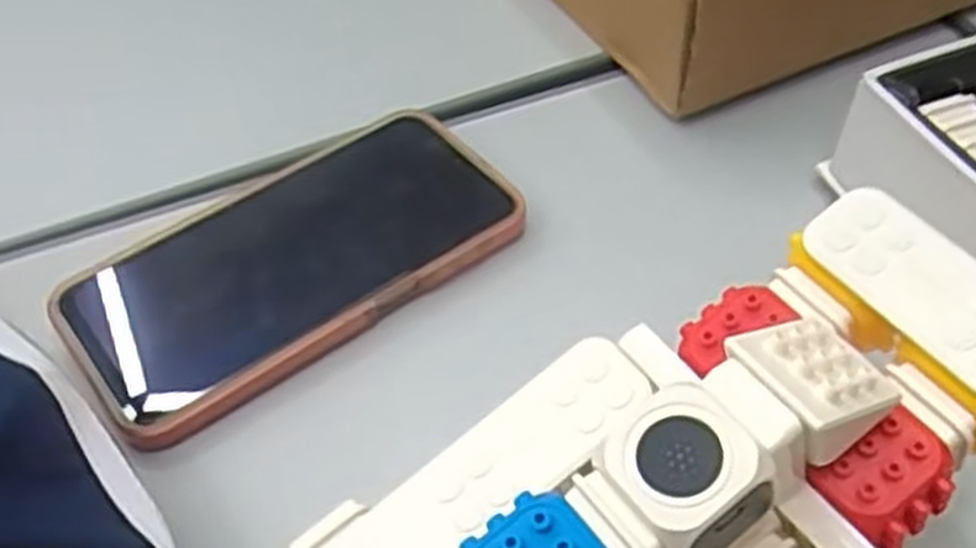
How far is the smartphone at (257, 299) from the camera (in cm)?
37.0
